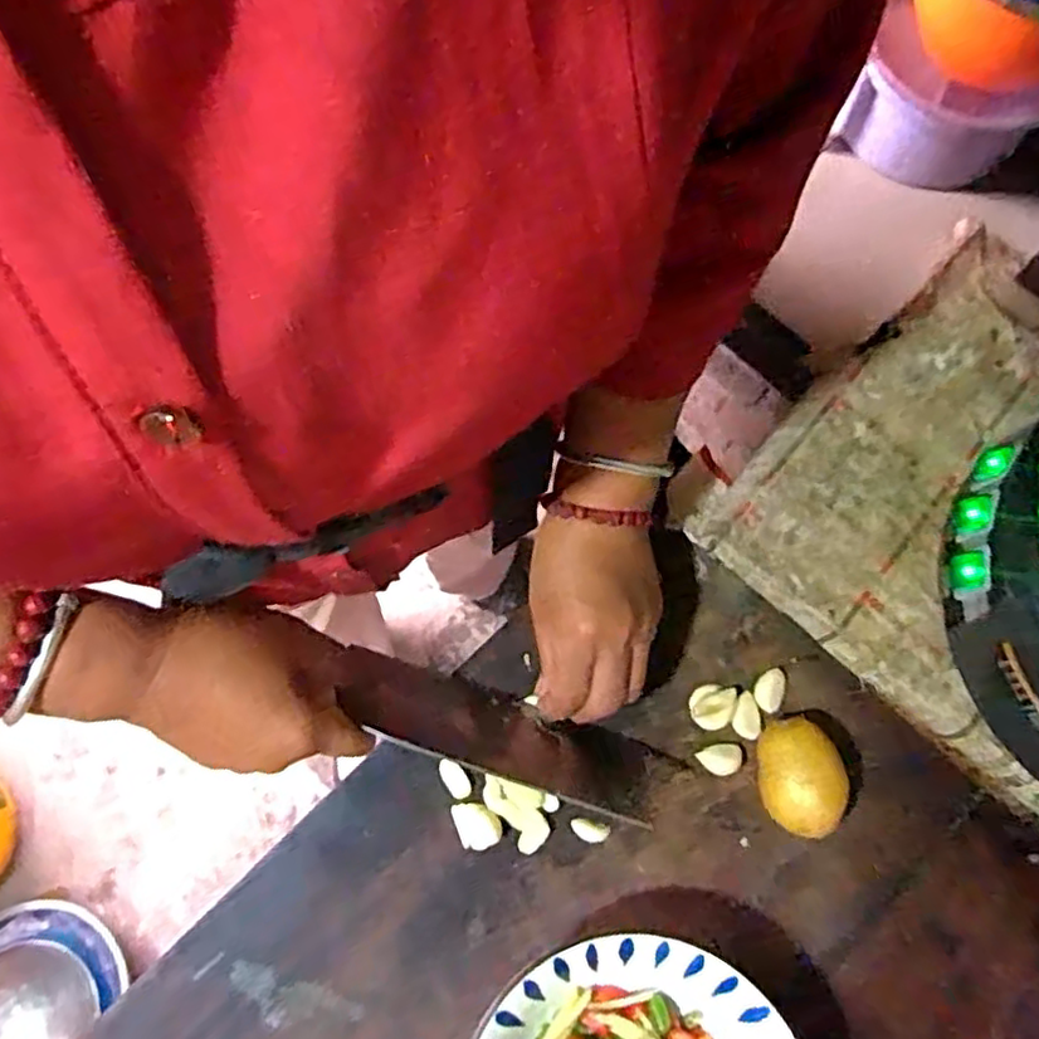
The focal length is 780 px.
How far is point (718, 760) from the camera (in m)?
0.476
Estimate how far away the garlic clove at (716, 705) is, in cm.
48.6
